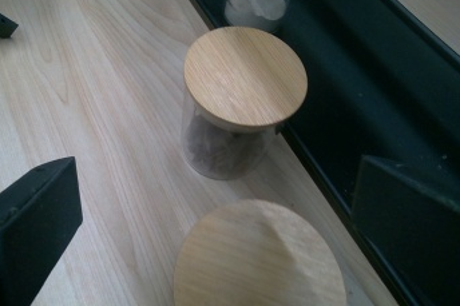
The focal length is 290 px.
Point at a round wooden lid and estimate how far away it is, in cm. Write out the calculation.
Position in the image: (256, 257)
Edges: (179, 253), (332, 253)
Apparent span = 332 − 179 = 153 px
Physical span ≈ 6.2 cm
Depth = focal length × physical span ÷ apparent span = 290 × 6.2 ÷ 153 = 11.8 cm
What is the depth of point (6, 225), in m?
0.056
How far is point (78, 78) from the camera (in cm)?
25.1
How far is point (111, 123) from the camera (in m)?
0.234
